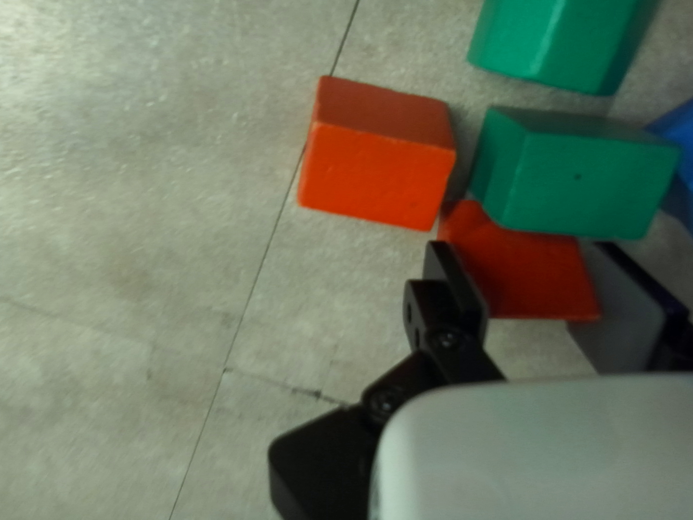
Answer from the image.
How far back from the lens is the green block seen at (580,188)? Answer in cm. Round it. Number only.
=> 14
Who is nearer to the camera, the orange block seen at (373,178) or point (106,335)?
=> orange block seen at (373,178)
For this image, is the camera closer to point (39,328) or not, when compared with the red block seen at (537,283)? Reply YES or NO.
=> NO
Taking depth into account, what's the distance between point (660,47) and the orange block seen at (373,178)? Answer in cm. Round it. Number only.
=> 10
